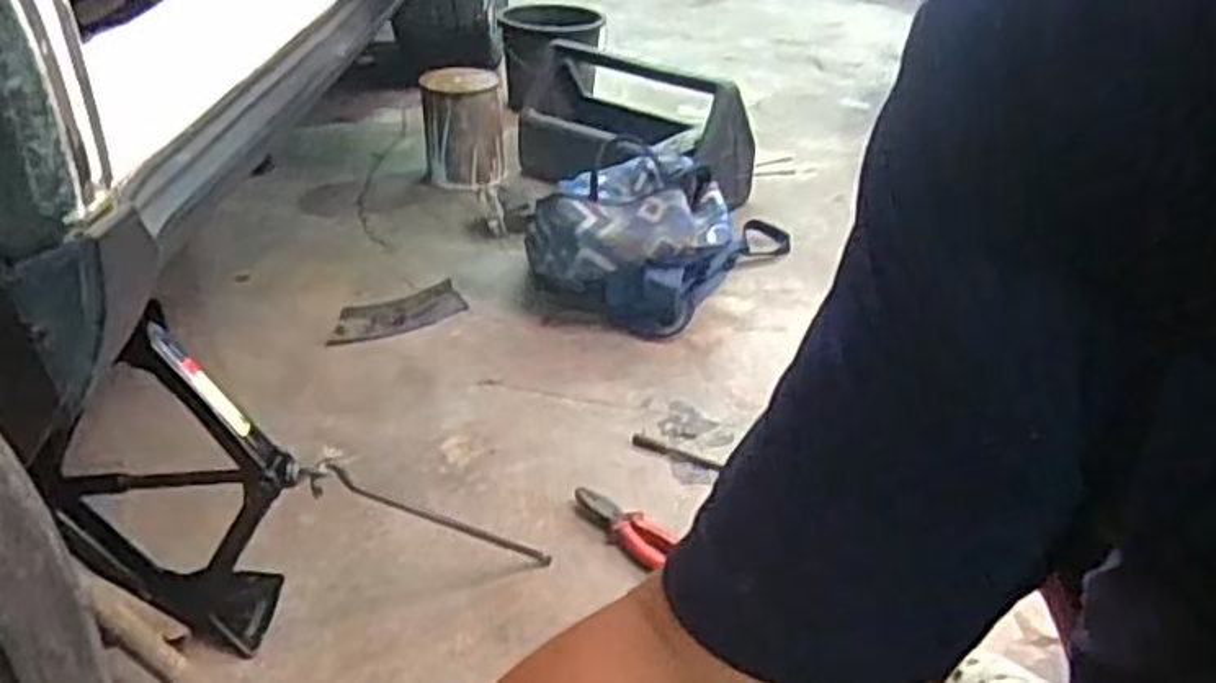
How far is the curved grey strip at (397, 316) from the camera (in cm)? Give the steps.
Edges: (325, 342), (468, 303)
Real size ≈ 23.0 cm
Size in pixels = sqrt((468 - 325)^2 + (342 - 303)^2) = 148 px
Focal length ≈ 980 px
Distance = focal length * real size / size in pixels = 980 * 23.0 / 148 = 152.3 cm
